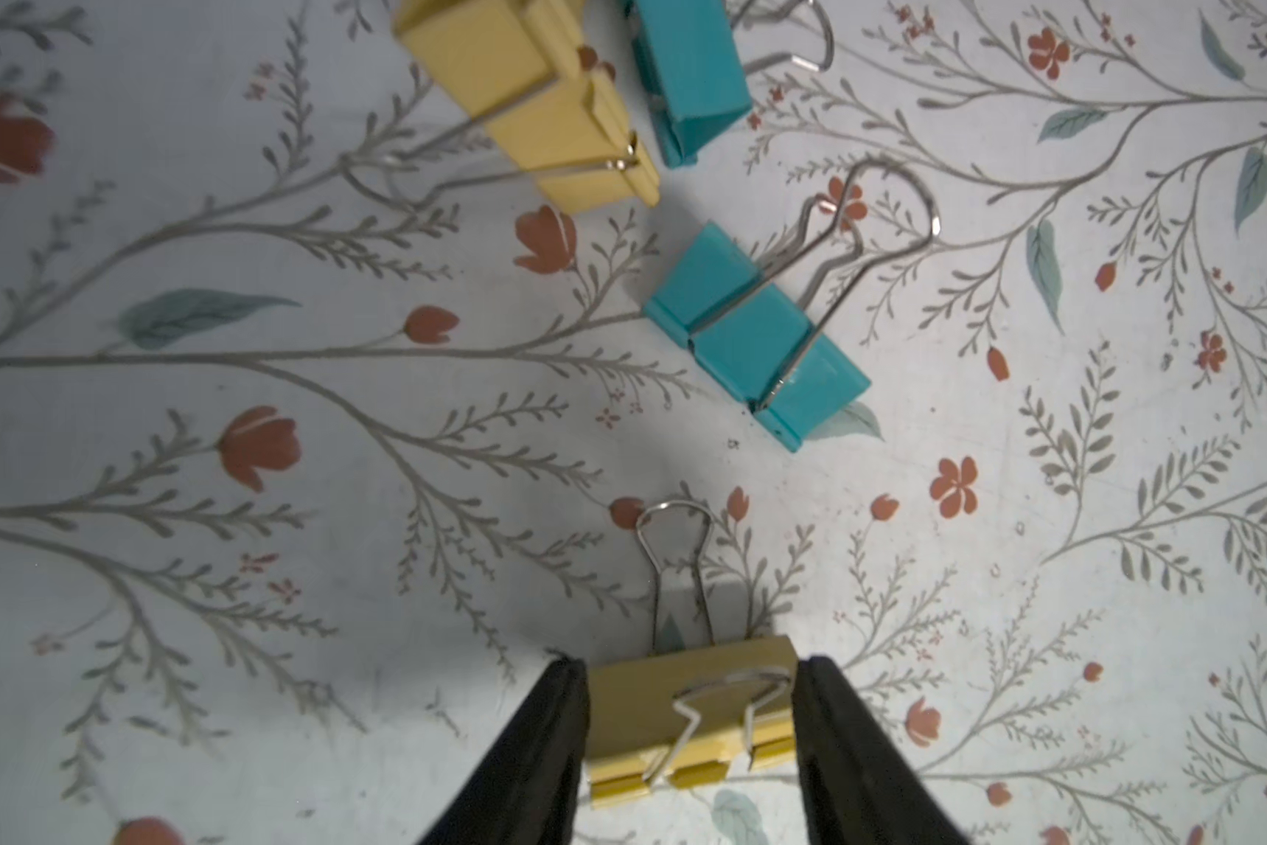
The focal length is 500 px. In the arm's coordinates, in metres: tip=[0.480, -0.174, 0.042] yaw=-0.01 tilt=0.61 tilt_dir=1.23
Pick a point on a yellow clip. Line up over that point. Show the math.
Yellow clip: at (688, 725)
Going straight down, the gripper lands at: (667, 651)
Error right in the picture ≈ 0.002 m
Error up in the picture ≈ -0.011 m
Picture right, in the arm's axes = (cos(yaw), sin(yaw)) = (cos(-0.01), sin(-0.01)) = (1.000, -0.010)
Picture up, in the arm's axes = (-sin(yaw), cos(yaw)) = (0.010, 1.000)
Move = error right × picture right + error up × picture up = 0.002 × (1.000, -0.010) + (-0.011) × (0.010, 1.000) = (0.002, -0.011) m
New position = tip + move = (0.480, -0.174) + (0.002, -0.011) = (0.482, -0.185) m
Distance to move = √(0.002² + (-0.011)²) = 0.011 m
Lined up already (within 0.02 m)? 0.011 < 0.02, so yes
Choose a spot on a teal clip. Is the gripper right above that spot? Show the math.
Teal clip: at (749, 335)
Going straight down, the gripper lands at: (667, 651)
Error right in the picture ≈ 0.018 m
Error up in the picture ≈ 0.067 m
Picture right, in the arm's axes = (cos(yaw), sin(yaw)) = (cos(-0.01), sin(-0.01)) = (1.000, -0.010)
Picture up, in the arm's axes = (-sin(yaw), cos(yaw)) = (0.010, 1.000)
Move = error right × picture right + error up × picture up = 0.018 × (1.000, -0.010) + 0.067 × (0.010, 1.000) = (0.019, 0.067) m
New position = tip + move = (0.480, -0.174) + (0.019, 0.067) = (0.499, -0.107) m
Distance to move = √(0.019² + 0.067²) = 0.070 m
Lined up (within 0.02 m)? 0.070 ≥ 0.02, so no
